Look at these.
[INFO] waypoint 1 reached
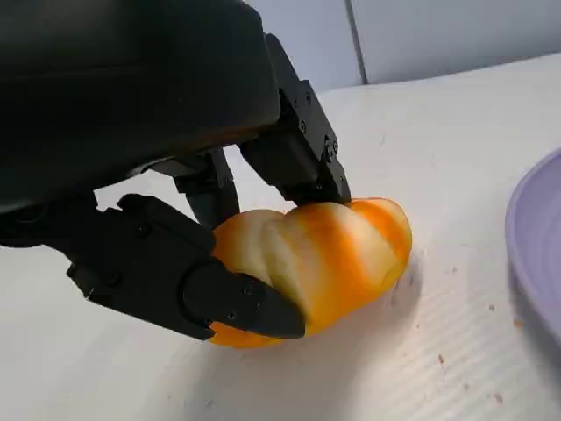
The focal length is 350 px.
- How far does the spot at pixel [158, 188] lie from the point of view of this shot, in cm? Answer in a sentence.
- The depth of the spot at pixel [158, 188] is 38.7 cm.
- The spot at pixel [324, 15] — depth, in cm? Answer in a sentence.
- Looking through the camera, the spot at pixel [324, 15] is about 40.8 cm away.
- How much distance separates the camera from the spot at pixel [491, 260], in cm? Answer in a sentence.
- Along the camera's viewing axis, the spot at pixel [491, 260] is 16.3 cm out.
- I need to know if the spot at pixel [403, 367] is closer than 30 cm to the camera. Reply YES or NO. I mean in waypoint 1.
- YES
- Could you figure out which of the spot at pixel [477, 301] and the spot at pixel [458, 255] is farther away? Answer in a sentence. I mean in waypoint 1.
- Measured from the camera, the farther of the spot at pixel [477, 301] and the spot at pixel [458, 255] is the spot at pixel [458, 255].
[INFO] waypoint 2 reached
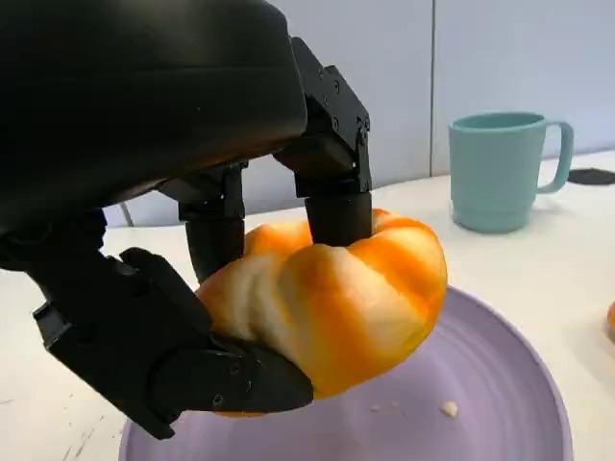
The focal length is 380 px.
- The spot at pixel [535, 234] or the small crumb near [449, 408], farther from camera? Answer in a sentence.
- For the spot at pixel [535, 234] versus the small crumb near [449, 408], the deeper object is the spot at pixel [535, 234].
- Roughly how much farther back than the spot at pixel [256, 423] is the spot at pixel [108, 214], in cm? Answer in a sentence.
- The camera's distance to the spot at pixel [108, 214] is greater than its distance to the spot at pixel [256, 423] by 29.9 cm.
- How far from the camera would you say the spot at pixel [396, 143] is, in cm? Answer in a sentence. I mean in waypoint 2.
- Seen from the camera, the spot at pixel [396, 143] lies at a depth of 48.3 cm.
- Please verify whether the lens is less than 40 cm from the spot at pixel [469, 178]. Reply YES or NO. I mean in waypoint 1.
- YES
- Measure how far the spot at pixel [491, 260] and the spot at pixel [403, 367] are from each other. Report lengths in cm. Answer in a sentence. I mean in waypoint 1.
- Going straight from the spot at pixel [491, 260] to the spot at pixel [403, 367] covers 7.1 cm.
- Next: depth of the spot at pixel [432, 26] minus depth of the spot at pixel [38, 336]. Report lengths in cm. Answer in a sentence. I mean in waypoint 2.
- Seen from the camera, the spot at pixel [432, 26] lies further off than the spot at pixel [38, 336] by about 12.5 cm.
